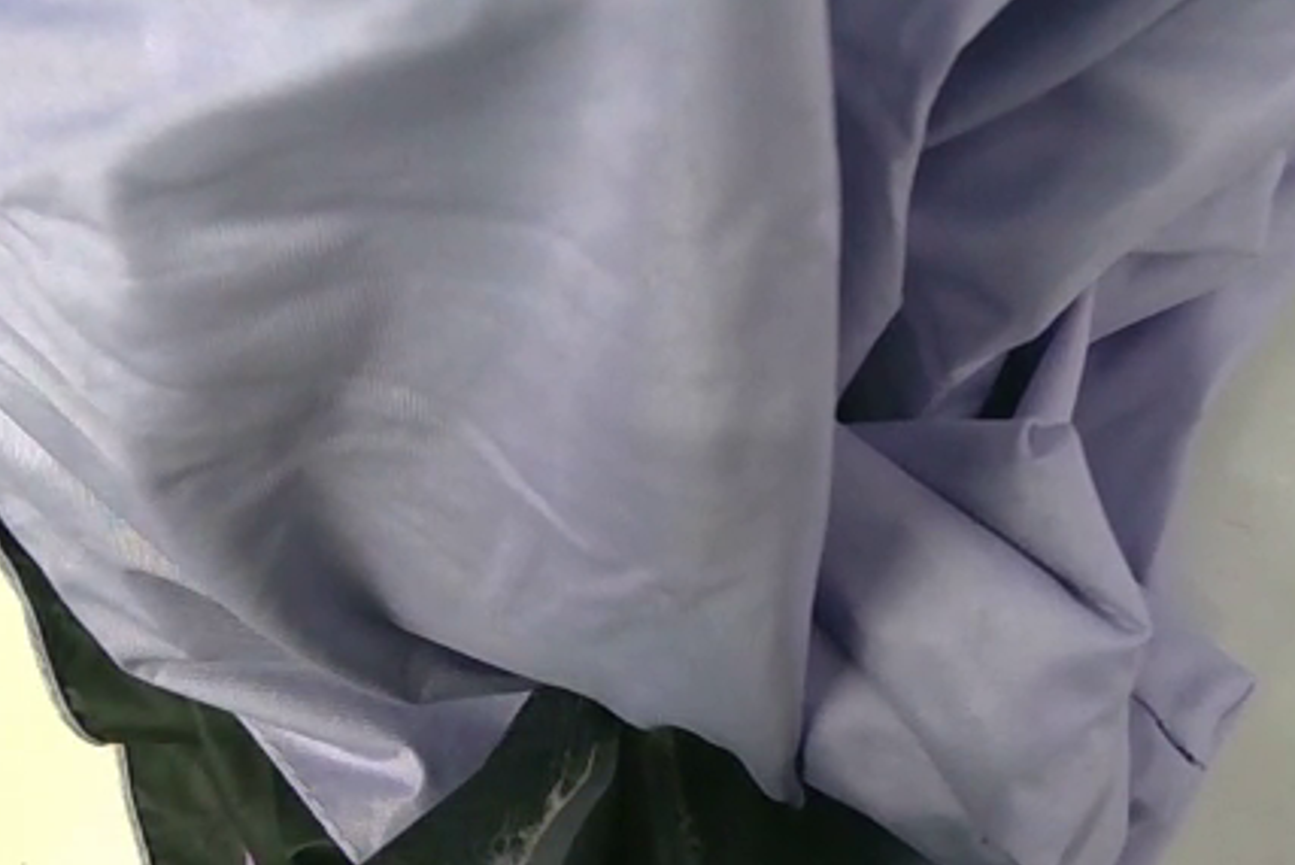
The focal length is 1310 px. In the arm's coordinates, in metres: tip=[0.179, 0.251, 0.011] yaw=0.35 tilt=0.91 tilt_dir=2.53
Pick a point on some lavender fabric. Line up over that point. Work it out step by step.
Lavender fabric: pixel (586, 244)
Spot straight below the gripper: (671, 692)
Offset right in the picture ≈ 0.018 m (measured parallel to the ground, though from here the point appears left of the landing spot)
Offset up in the picture ≈ 0.049 m
Picture right, in the arm's axes = (cos(yaw), sin(yaw)) = (cos(0.35), sin(0.35)) = (0.939, 0.343)
Picture up, in the arm's axes = (-sin(yaw), cos(yaw)) = (-0.343, 0.939)
Move = offset right * picture right + offset up * picture up = 0.018 * (0.939, 0.343) + 0.049 * (-0.343, 0.939) = (0.000, 0.052) m
New position = tip + move = (0.179, 0.251) + (0.000, 0.052) = (0.179, 0.303) m
Distance to move = sqrt(0.000^2 + 0.052^2) = 0.052 m
Lined up before the move (within 0.02 m)? 0.052 >= 0.02, so no
